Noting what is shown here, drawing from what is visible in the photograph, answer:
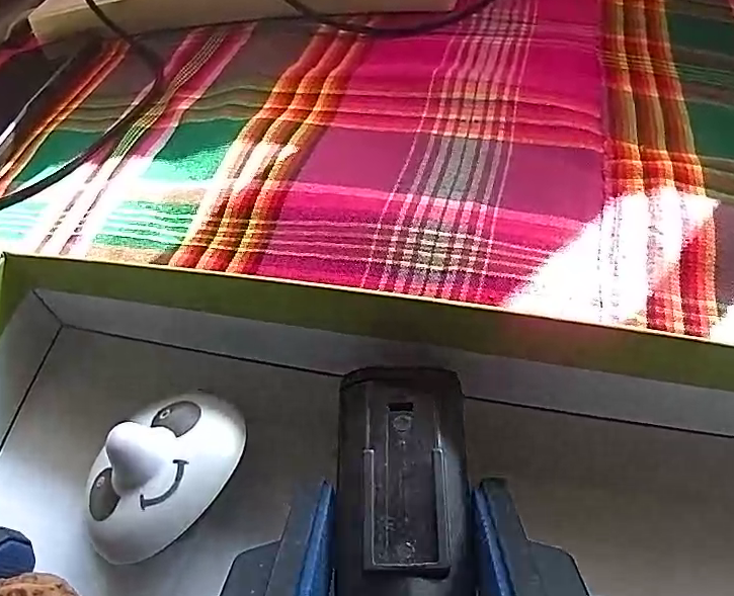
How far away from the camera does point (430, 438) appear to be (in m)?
0.12

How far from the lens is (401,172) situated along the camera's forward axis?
19.5cm

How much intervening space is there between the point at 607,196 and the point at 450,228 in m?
0.05

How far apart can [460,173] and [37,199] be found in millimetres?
166

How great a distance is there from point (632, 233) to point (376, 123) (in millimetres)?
97

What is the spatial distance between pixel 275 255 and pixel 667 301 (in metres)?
0.11

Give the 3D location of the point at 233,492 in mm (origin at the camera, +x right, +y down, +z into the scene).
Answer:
(-31, 44, 136)

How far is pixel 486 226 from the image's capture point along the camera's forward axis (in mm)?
176

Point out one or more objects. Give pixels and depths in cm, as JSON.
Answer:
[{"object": "black case", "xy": [400, 512], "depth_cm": 10.6}, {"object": "panda toy", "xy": [162, 474], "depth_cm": 11.7}]

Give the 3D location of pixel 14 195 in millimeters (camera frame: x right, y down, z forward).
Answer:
(-147, -45, 229)

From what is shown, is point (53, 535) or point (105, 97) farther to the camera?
point (105, 97)

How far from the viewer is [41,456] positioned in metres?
0.15

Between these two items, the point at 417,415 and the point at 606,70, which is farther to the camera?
the point at 606,70

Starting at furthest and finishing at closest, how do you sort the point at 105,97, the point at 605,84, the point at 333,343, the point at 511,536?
1. the point at 105,97
2. the point at 605,84
3. the point at 333,343
4. the point at 511,536

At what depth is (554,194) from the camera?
0.596 ft

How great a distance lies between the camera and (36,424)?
0.513 ft

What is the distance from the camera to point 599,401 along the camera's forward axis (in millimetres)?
125

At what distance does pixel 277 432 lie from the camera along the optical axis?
143mm
